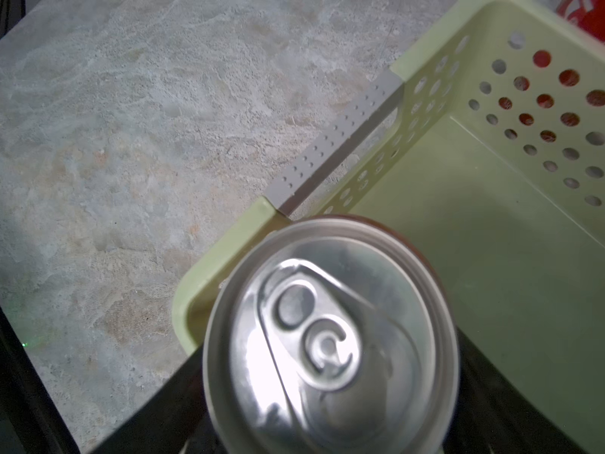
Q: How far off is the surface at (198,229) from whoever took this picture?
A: 0.217 m from the camera.
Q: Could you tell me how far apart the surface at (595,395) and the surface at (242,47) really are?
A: approx 0.362 m
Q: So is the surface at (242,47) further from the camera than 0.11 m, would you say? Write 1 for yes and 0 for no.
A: 1
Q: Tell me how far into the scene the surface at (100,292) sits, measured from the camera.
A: It's 0.223 m away.
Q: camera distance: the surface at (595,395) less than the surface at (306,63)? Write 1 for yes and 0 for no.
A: 1
